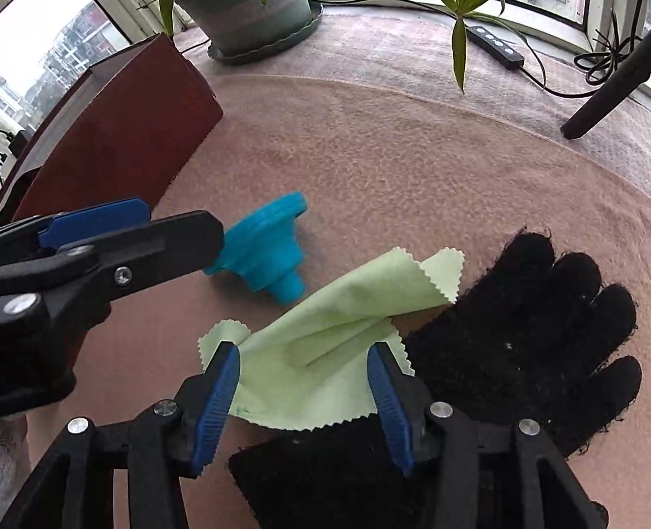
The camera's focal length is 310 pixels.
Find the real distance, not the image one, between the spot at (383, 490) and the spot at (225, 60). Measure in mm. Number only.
410
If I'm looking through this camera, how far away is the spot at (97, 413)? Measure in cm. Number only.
17.0
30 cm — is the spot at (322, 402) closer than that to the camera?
yes
